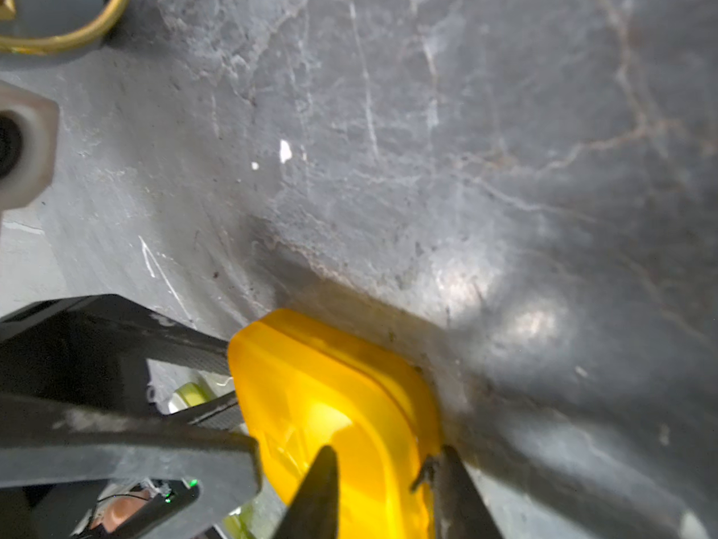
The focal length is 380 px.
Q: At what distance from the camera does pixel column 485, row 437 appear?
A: About 9.3 cm.
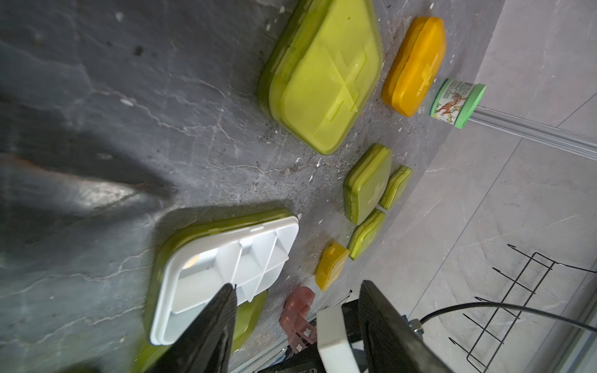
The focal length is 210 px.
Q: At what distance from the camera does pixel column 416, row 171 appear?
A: About 57.1 cm.
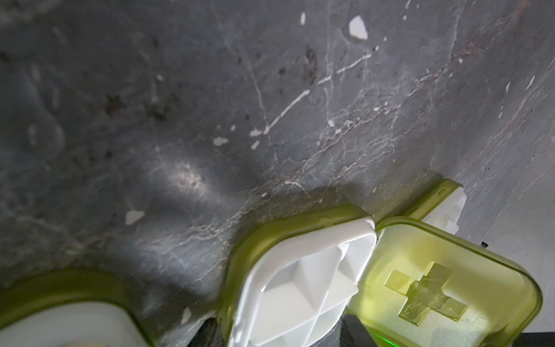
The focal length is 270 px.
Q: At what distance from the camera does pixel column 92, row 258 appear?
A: About 6.4 cm.
